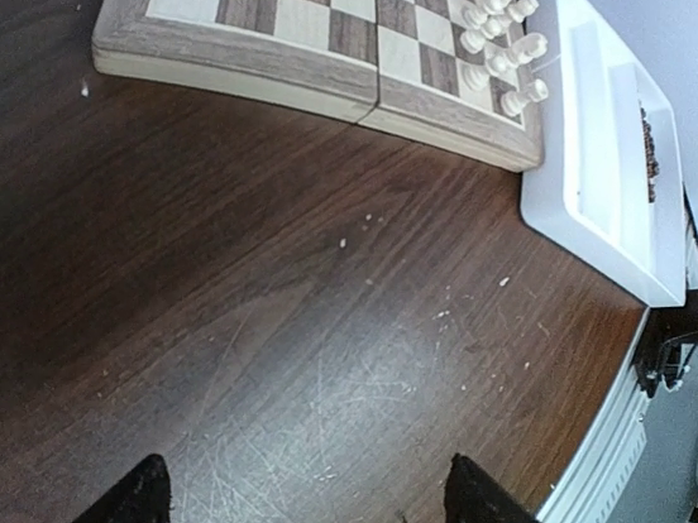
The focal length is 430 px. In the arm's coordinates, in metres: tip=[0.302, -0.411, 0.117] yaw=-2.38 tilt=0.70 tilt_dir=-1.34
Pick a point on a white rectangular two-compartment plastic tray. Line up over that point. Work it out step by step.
White rectangular two-compartment plastic tray: at (584, 198)
Where the gripper would land: (222, 408)
Gap right in the image ≈ 0.297 m
Gap up in the image ≈ 0.141 m
Image right, in the arm's axes = (cos(yaw), sin(yaw)) = (cos(-2.38), sin(-2.38)) = (-0.724, -0.690)
Image up, in the arm's axes = (-sin(yaw), cos(yaw)) = (0.690, -0.724)
Move = gap right × image right + gap up × image up = 0.297 × (-0.724, -0.690) + 0.141 × (0.690, -0.724) = (-0.118, -0.307) m
New position = tip + move = (0.302, -0.411) + (-0.118, -0.307) = (0.184, -0.718) m
Distance to move = √((-0.118)² + (-0.307)²) = 0.329 m
Lined up before moving (within 0.02 m)? 0.329 ≥ 0.02, so no
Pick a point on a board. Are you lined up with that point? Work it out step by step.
Board: at (342, 33)
Where the gripper would land: (222, 408)
Gap right in the image ≈ 0.047 m
Gap up in the image ≈ 0.189 m
Image right, in the arm's axes = (cos(yaw), sin(yaw)) = (cos(-2.38), sin(-2.38)) = (-0.724, -0.690)
Image up, in the arm's axes = (-sin(yaw), cos(yaw)) = (0.690, -0.724)
Move = gap right × image right + gap up × image up = 0.047 × (-0.724, -0.690) + 0.189 × (0.690, -0.724) = (0.096, -0.169) m
New position = tip + move = (0.302, -0.411) + (0.096, -0.169) = (0.398, -0.580) m
Distance to move = √(0.096² + (-0.169)²) = 0.194 m
Lined up (within 0.02 m)? 0.194 ≥ 0.02, so no
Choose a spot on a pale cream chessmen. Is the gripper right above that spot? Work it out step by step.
Pale cream chessmen: at (536, 91)
Where the gripper would land: (222, 408)
Gap right in the image ≈ 0.192 m
Gap up in the image ≈ 0.191 m
Image right, in the arm's axes = (cos(yaw), sin(yaw)) = (cos(-2.38), sin(-2.38)) = (-0.724, -0.690)
Image up, in the arm's axes = (-sin(yaw), cos(yaw)) = (0.690, -0.724)
Move = gap right × image right + gap up × image up = 0.192 × (-0.724, -0.690) + 0.191 × (0.690, -0.724) = (-0.007, -0.271) m
New position = tip + move = (0.302, -0.411) + (-0.007, -0.271) = (0.295, -0.682) m
Distance to move = √((-0.007)² + (-0.271)²) = 0.271 m
Lined up (within 0.02 m)? 0.271 ≥ 0.02, so no
